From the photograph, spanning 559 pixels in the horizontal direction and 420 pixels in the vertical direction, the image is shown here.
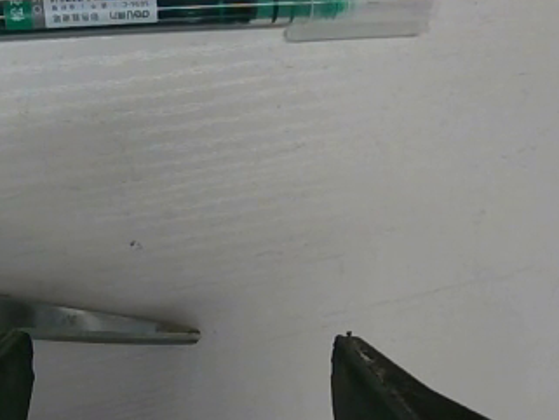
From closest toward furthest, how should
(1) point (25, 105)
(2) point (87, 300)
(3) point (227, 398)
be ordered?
(1) point (25, 105) → (2) point (87, 300) → (3) point (227, 398)

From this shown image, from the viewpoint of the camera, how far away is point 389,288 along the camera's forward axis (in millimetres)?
247

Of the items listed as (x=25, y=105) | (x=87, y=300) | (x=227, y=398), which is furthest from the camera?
(x=227, y=398)

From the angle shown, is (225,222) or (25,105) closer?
(25,105)

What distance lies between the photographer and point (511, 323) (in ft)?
0.883

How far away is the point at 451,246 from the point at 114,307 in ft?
0.395

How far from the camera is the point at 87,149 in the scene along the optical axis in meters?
0.199

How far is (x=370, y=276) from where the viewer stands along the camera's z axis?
0.797ft

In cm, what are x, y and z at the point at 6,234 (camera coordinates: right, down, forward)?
(-8.2, 0.7, 19.9)

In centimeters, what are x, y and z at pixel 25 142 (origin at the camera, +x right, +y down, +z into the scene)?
(-7.3, -2.0, 19.3)

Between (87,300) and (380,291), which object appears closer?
(87,300)

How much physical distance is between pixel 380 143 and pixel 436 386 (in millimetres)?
101

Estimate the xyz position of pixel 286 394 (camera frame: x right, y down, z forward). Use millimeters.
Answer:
(3, 68, 247)

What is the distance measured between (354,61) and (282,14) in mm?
30

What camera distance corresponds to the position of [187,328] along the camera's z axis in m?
0.226

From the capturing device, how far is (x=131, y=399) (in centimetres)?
22.8

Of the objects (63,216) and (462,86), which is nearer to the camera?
(63,216)

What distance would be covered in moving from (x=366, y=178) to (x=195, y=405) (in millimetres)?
98

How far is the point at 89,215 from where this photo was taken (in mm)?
205

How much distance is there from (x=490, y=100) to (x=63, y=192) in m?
0.141

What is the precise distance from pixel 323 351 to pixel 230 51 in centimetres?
11.0

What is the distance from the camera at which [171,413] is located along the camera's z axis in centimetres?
23.5

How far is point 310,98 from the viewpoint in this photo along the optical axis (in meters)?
0.217
